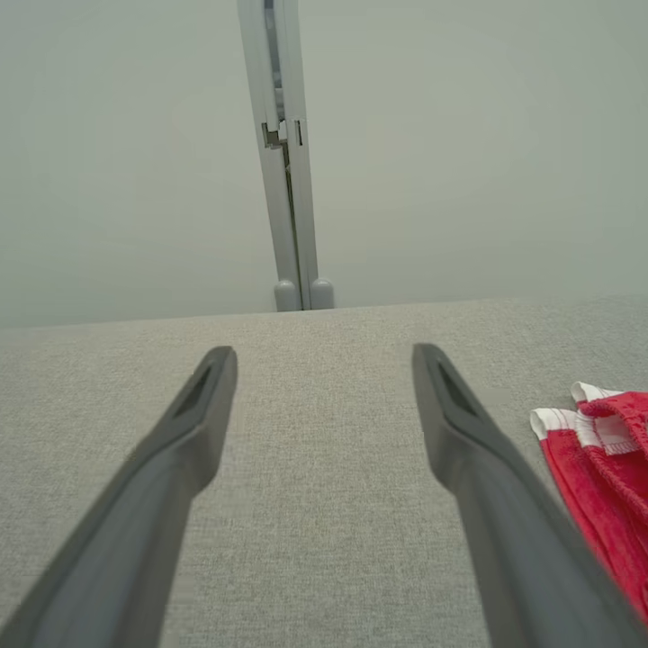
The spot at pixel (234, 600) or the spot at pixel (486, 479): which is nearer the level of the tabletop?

The spot at pixel (234, 600).

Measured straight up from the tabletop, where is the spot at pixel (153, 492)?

16.3 cm.

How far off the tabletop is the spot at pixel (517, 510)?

15.8 cm.

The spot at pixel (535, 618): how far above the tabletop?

15.7 cm.

